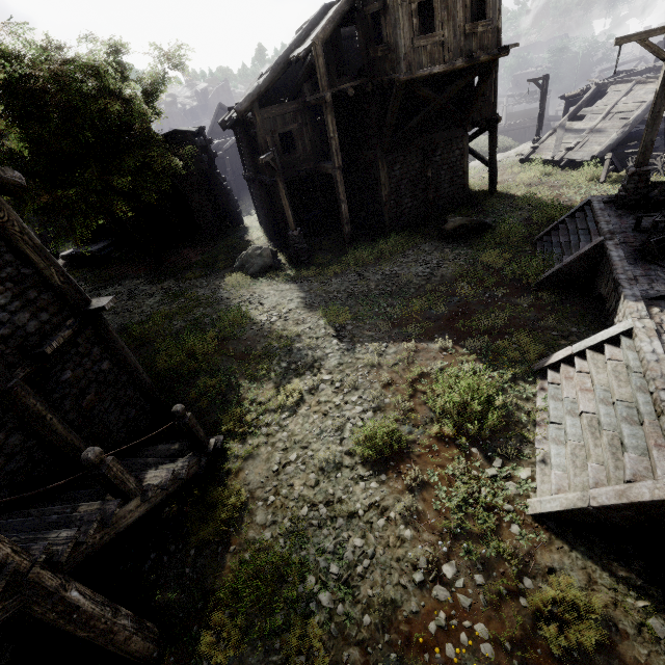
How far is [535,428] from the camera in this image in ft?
23.4

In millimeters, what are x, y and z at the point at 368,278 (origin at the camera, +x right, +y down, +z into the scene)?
(1543, -2303, 14312)

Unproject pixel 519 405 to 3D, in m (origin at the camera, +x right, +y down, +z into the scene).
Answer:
(4.29, 1.69, 7.65)

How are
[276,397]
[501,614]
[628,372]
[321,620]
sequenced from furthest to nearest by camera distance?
[276,397] > [628,372] > [321,620] > [501,614]

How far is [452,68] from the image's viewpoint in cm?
1305

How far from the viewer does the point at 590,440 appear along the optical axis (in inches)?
235

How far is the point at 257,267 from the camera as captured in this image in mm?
16156

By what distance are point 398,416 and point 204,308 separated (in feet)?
32.0

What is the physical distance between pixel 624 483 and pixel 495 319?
599 centimetres

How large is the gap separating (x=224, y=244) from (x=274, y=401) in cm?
1513

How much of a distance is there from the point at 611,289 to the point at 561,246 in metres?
4.08

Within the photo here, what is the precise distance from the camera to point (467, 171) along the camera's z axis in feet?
58.7

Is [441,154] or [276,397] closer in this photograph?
[276,397]

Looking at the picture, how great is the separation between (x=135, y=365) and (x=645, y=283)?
1285 centimetres

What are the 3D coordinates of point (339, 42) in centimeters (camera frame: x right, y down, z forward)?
(31, -1324, 1516)

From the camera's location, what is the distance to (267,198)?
19.0 metres

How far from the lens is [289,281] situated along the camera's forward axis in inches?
603

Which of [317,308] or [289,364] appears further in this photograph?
[317,308]

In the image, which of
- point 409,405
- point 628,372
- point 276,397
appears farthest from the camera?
point 276,397

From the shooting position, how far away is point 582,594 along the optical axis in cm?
469

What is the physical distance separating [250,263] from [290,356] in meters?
7.35

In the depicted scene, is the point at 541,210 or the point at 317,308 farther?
the point at 541,210

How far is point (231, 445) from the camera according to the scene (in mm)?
8438
